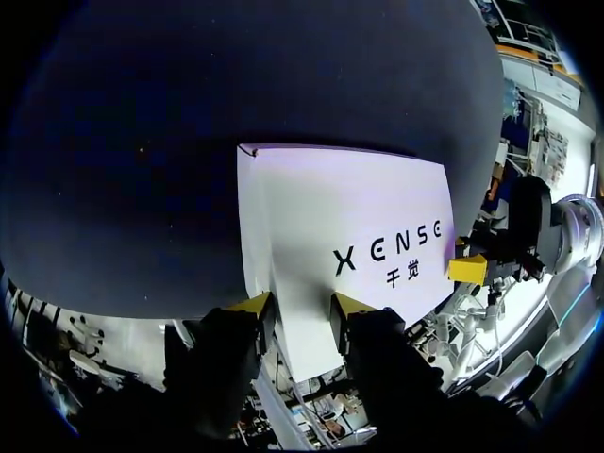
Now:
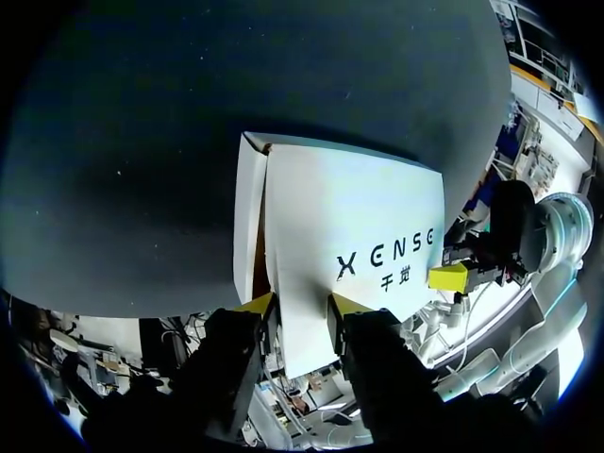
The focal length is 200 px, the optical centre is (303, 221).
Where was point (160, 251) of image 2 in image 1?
[173, 236]
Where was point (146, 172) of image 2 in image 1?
[162, 152]
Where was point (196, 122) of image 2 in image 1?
[206, 106]
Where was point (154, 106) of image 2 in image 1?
[170, 95]
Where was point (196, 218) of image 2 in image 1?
[208, 198]
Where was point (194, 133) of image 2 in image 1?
[205, 115]
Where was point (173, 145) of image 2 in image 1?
[186, 127]
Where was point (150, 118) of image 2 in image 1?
[167, 105]
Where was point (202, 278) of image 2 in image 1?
[216, 271]
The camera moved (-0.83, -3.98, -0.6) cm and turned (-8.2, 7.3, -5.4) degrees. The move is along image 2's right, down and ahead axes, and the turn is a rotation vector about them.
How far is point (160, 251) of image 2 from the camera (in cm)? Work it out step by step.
Match in image 1: (173, 236)
Lens distortion: too large to triangulate
Estimated depth: about 12.5 cm
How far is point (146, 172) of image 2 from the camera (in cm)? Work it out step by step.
Match in image 1: (162, 152)
Lens distortion: too large to triangulate
Estimated depth: about 8.9 cm
